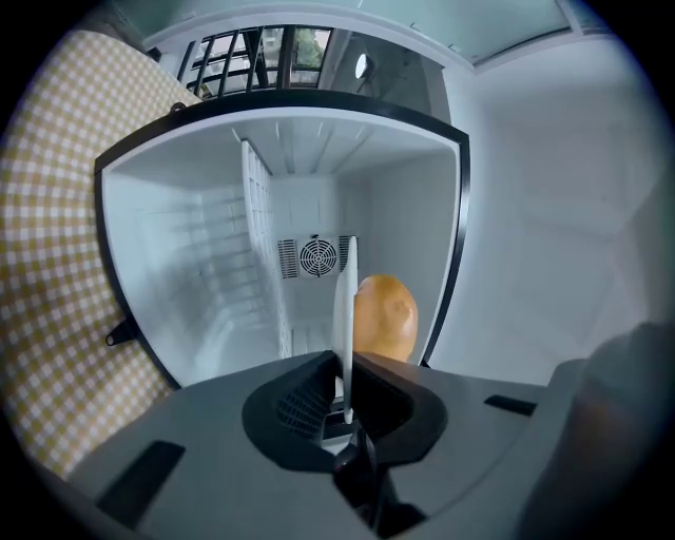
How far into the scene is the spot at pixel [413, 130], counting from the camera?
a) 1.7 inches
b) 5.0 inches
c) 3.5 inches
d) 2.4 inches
b) 5.0 inches

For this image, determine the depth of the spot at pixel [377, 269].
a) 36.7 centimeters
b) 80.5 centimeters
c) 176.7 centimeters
a) 36.7 centimeters

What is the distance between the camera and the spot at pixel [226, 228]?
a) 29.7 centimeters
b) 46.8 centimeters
a) 29.7 centimeters

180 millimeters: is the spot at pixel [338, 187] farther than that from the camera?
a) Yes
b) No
a) Yes

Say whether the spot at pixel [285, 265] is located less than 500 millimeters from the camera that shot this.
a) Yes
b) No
a) Yes

